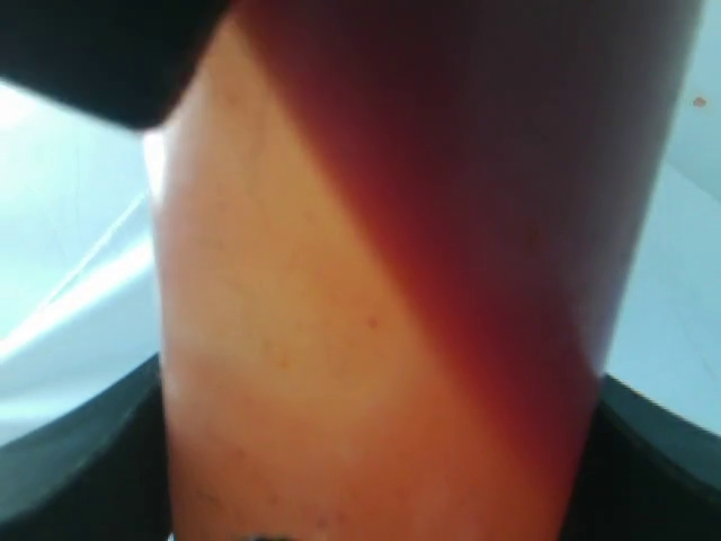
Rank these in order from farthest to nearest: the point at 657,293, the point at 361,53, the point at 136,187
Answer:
the point at 136,187
the point at 657,293
the point at 361,53

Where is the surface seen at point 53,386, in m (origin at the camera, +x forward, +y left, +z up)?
(0.564, 0.307, -0.142)

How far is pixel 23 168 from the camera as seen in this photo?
1.945ft

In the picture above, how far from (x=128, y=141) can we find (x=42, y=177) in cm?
12.0

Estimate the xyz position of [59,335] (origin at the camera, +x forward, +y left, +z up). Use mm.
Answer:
(563, 301, -90)

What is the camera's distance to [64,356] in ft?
1.836

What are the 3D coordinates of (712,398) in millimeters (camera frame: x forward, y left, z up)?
(341, -215, -93)

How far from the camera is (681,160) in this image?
1.166 ft

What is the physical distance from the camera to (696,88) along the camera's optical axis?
14.03 inches

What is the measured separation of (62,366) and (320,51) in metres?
0.605

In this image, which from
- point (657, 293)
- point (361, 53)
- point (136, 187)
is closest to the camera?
point (361, 53)

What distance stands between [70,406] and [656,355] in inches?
20.52

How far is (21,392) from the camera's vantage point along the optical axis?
1.907 feet

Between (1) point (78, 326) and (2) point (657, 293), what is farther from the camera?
(1) point (78, 326)

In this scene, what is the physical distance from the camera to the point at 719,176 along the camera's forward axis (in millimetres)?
348

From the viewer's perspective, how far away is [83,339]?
550mm

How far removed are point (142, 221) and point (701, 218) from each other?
0.455m

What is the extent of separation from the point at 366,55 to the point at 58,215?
1.997 feet

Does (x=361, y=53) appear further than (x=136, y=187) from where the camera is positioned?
No

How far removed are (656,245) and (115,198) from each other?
46.8cm

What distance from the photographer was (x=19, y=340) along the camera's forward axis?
58.3cm

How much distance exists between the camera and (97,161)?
555 mm
